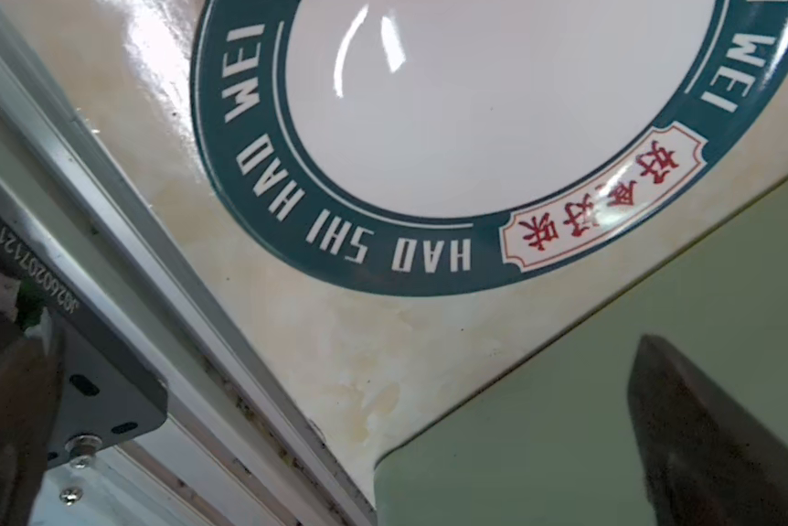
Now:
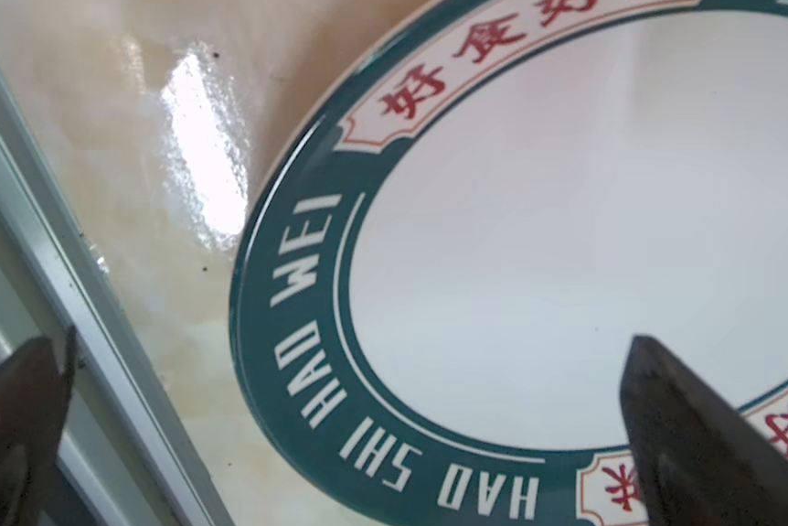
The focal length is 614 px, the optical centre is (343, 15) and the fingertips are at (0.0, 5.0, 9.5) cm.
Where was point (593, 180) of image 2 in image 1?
out of view
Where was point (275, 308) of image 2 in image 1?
[230, 124]
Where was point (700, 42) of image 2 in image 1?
out of view
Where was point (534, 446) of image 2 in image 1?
[462, 215]
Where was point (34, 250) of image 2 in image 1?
[33, 134]
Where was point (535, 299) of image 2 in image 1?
[439, 91]
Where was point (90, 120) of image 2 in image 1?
[57, 2]
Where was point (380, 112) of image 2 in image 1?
out of view
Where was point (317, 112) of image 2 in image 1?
out of view
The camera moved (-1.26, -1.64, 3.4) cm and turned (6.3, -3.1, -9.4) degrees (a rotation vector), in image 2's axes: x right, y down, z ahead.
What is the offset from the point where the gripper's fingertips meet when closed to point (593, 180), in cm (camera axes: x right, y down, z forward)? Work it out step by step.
Same point in image 1: out of view, so can't triangulate
Estimated depth ≈ 13.0 cm
Right of the camera ≈ 5.3 cm
Down from the camera ≈ 3.3 cm
From the fingertips = (right, down, depth) - fingertips = (5.3, 3.3, 13.0) - (0.0, 5.0, 9.5) = (5.3, -1.7, 3.5) cm
If I closed now, would that point be between the fingertips? no
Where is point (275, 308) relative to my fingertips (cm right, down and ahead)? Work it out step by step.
Same point in image 1: (230, 124)
Lens distortion: small
Corrected for the turn = (230, 124) rotated by (-6.3, 3.1, 9.4) degrees = (240, 176)
Parallax in y = 176 - 308 = -132 px
Pixels from centre = 176 - 15 = 161 px
Depth = (focal length × move down - pixels from centre × move ahead) / parallax = (614 × (-1.64) - 161 × 3.4) / (-132) = (-1006.96 - 547.4) / (-132) = -1554.36 / (-132) = 11.8 cm
Right of the camera ≈ -1.3 cm
Down from the camera ≈ 5.3 cm
From the fingertips = (right, down, depth) - fingertips = (-1.3, 5.3, 11.8) - (0.0, 5.0, 9.5) = (-1.3, 0.3, 2.3) cm
If I closed now, would that point be between the fingertips? no
